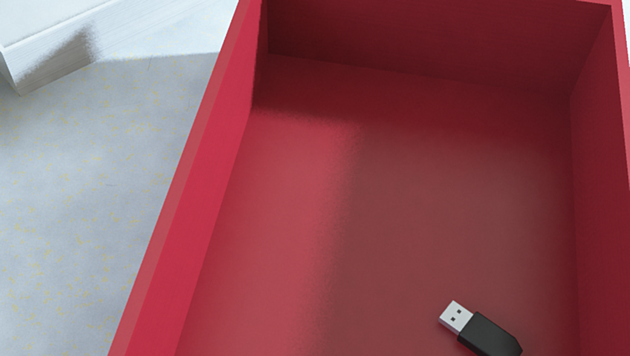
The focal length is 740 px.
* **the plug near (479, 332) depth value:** 35 cm.
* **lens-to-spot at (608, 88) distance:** 37 cm.
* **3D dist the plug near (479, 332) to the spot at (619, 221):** 8 cm.
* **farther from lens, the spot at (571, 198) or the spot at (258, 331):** The spot at (571, 198).
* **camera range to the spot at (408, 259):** 38 cm.
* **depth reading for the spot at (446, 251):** 38 cm.
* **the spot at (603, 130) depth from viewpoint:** 37 cm.
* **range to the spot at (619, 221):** 32 cm.
